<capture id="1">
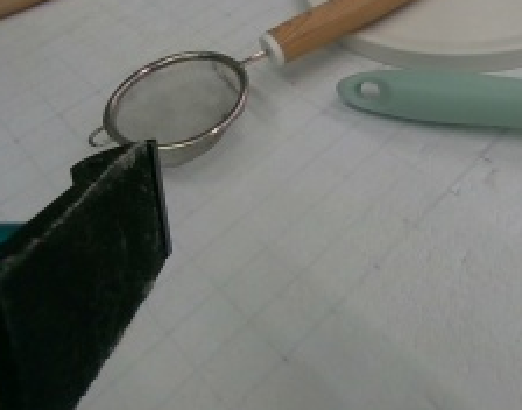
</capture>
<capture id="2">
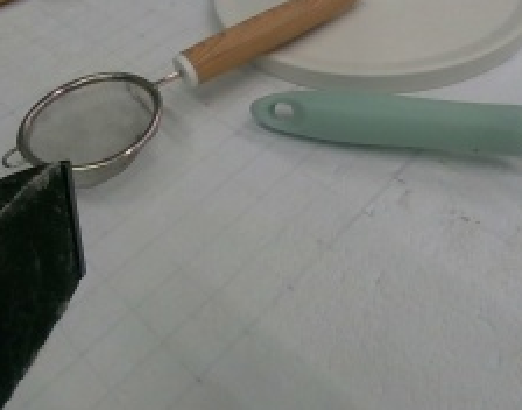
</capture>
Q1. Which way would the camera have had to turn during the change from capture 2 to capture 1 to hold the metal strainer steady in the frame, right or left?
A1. right

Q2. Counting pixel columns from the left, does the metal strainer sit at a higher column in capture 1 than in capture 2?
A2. yes

